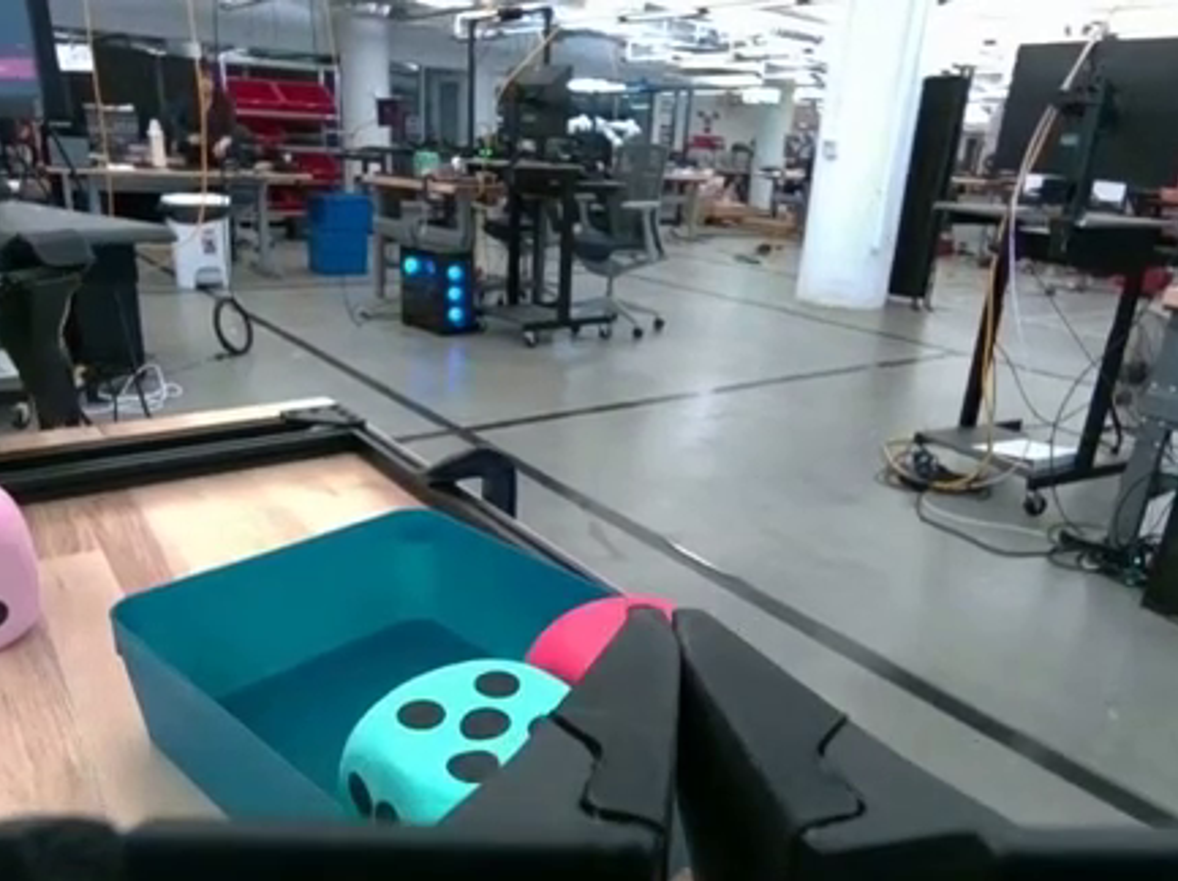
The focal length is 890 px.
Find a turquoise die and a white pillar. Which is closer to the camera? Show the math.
Turquoise die: pixel (431, 743), depth ≈ 29.5 cm
White pillar: pixel (861, 150), depth ≈ 545.0 cm
Compare the depths: 29.5 < 545.0
Closer: turquoise die
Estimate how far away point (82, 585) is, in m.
0.546
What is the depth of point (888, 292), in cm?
603.5
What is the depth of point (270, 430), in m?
0.810
